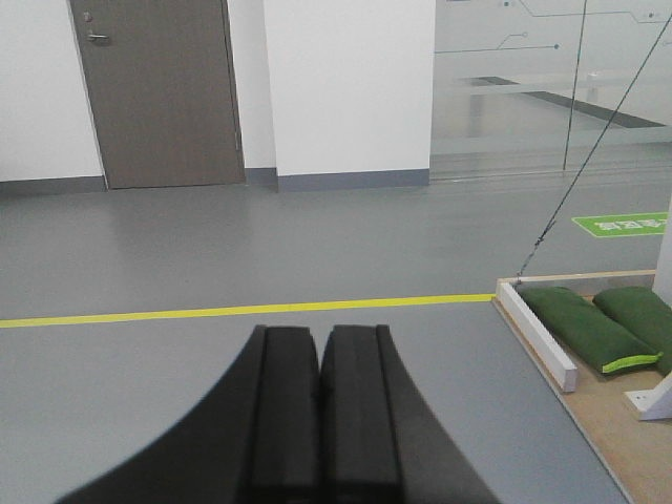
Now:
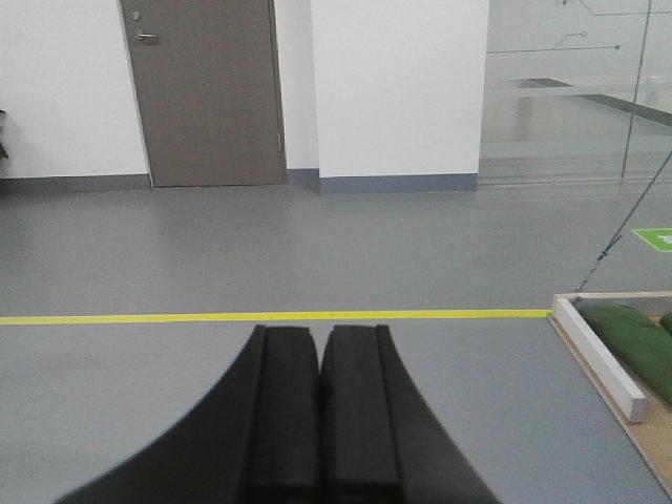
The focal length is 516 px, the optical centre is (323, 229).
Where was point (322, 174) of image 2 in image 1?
[280, 173]
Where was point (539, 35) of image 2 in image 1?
[483, 35]
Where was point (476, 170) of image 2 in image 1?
[427, 166]
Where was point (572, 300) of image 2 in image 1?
[513, 284]
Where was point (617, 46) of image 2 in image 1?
[557, 46]
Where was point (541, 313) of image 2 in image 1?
[486, 297]
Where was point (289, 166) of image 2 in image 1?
[246, 165]
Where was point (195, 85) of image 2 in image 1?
[149, 85]
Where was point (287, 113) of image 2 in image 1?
[243, 113]
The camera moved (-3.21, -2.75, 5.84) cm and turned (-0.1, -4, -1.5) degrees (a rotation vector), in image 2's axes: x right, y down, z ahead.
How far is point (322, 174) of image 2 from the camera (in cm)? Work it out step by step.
Match in image 1: (280, 173)
Lens distortion: small
Without the rotation = (280, 173) rotated by (0.1, 4, 1.5) degrees = (318, 172)
Shift in x = 318 - 322 = -4 px, too small to triangulate
Depth: about 316.0 cm
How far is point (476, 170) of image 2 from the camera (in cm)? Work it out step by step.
Match in image 1: (427, 166)
Lens distortion: small
Without the rotation = (427, 166) rotated by (0.1, 4, 1.5) degrees = (467, 167)
Shift in x = 467 - 476 = -9 px, too small to triangulate
Depth: about 311.2 cm
